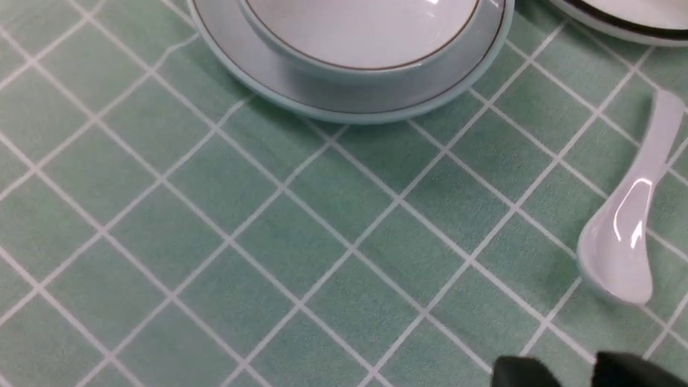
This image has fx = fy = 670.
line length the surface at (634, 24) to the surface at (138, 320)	31.1 centimeters
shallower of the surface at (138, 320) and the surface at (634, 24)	The surface at (138, 320)
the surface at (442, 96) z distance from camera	35.7 centimeters
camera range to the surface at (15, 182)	33.2 centimeters
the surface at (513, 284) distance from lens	34.6 centimeters
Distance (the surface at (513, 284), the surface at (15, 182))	25.5 centimeters
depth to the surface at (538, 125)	38.3 centimeters
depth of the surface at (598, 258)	34.7 centimeters
